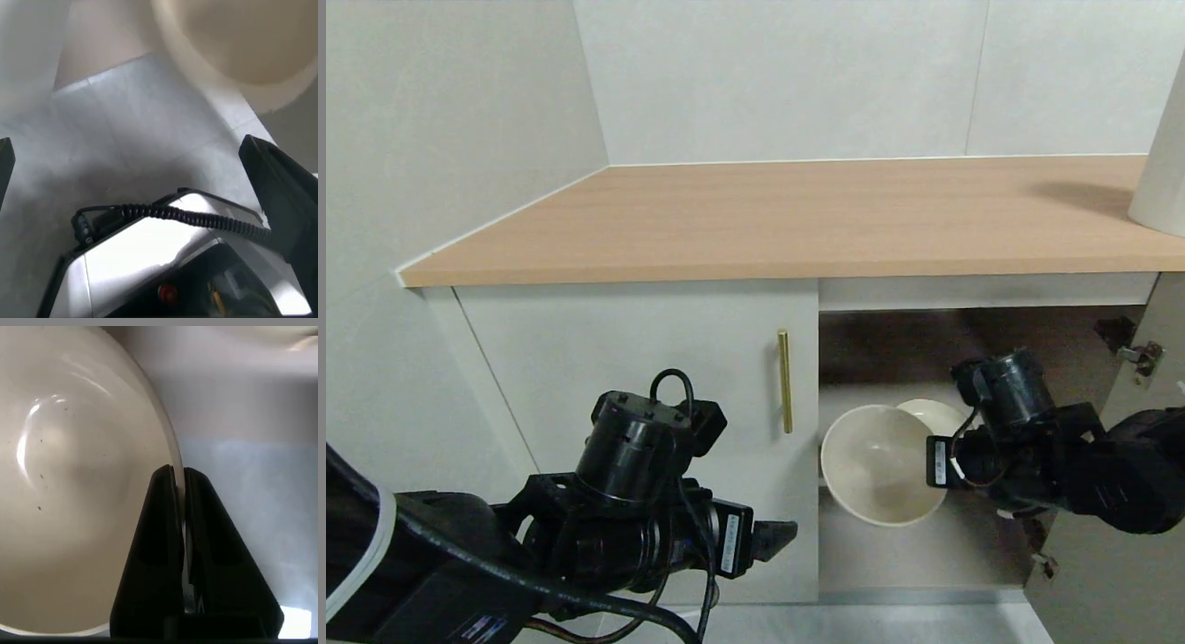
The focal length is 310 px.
the spot at pixel (19,58) camera range (mm): 322
viewer distance to the spot at pixel (46,222) (mm): 625
front-most of the spot at pixel (142,49), the spot at pixel (100,256): spot at pixel (100,256)
the spot at pixel (312,131) depth (from camera) (mm): 633
farther one between the spot at pixel (141,289) and the spot at pixel (2,243): spot at pixel (2,243)
